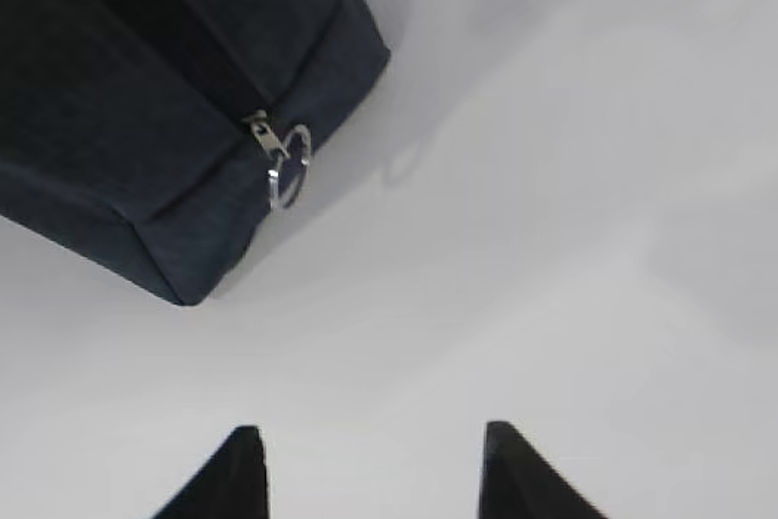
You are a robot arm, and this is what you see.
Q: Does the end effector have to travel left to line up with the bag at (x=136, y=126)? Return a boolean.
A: true
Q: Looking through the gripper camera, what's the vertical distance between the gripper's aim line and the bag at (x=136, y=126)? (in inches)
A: up: 1.6 inches
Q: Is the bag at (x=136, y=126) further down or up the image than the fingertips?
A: up
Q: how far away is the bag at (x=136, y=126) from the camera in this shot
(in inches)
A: 7.6 inches
